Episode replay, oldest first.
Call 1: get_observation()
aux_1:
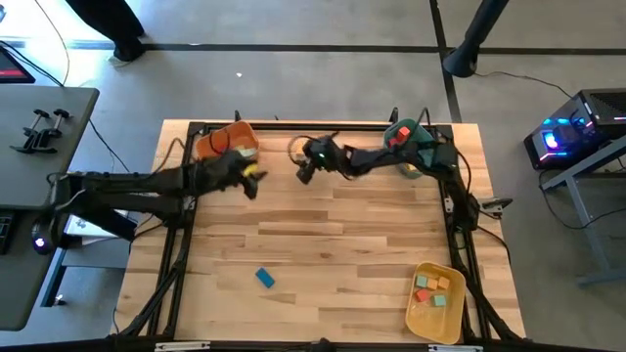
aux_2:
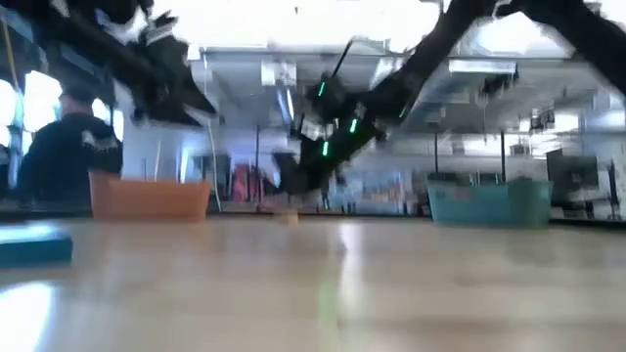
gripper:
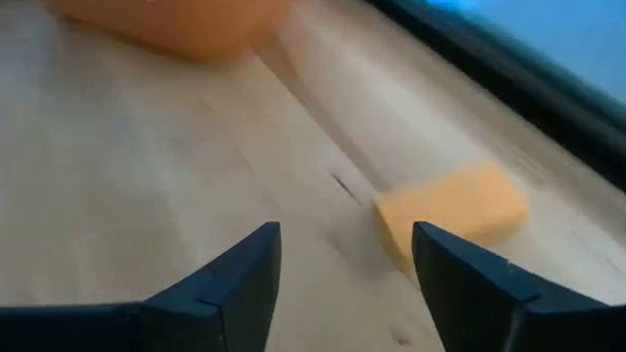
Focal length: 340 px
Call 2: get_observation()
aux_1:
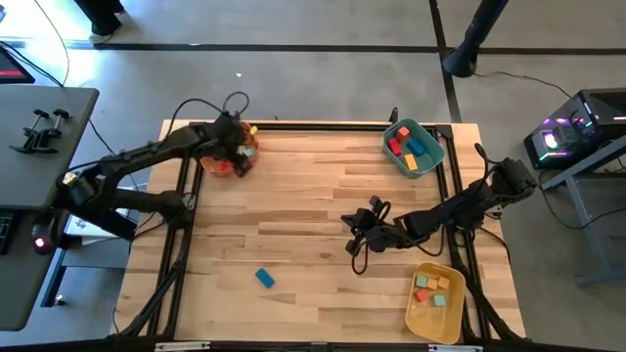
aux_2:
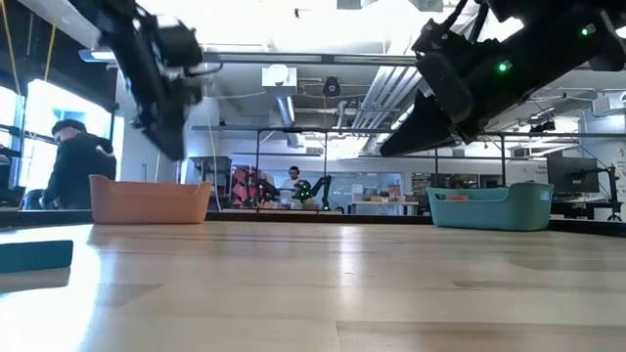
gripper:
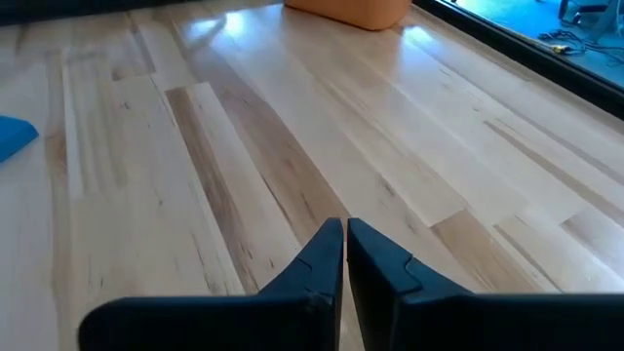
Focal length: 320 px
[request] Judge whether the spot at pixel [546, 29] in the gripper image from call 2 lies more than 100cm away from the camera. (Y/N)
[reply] Y
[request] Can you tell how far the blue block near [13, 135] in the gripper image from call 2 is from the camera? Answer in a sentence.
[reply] The depth at the blue block near [13, 135] in the gripper image from call 2 is 24.9cm.
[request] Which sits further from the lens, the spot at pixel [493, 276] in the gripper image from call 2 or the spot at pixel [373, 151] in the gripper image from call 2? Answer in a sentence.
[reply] Looking at the spot at pixel [373, 151] in the gripper image from call 2 and the spot at pixel [493, 276] in the gripper image from call 2, the one further back is the spot at pixel [373, 151] in the gripper image from call 2.
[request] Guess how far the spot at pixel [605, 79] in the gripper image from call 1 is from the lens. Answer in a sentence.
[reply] The spot at pixel [605, 79] in the gripper image from call 1 has a depth from the camera of 21.1cm.
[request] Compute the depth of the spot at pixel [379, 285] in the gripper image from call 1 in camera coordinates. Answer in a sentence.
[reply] The distance between the lens and the spot at pixel [379, 285] in the gripper image from call 1 is 14.0cm.
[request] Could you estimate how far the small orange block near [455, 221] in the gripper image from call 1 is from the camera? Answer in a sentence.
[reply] The estimated depth of the small orange block near [455, 221] in the gripper image from call 1 from the camera is 13.9cm.
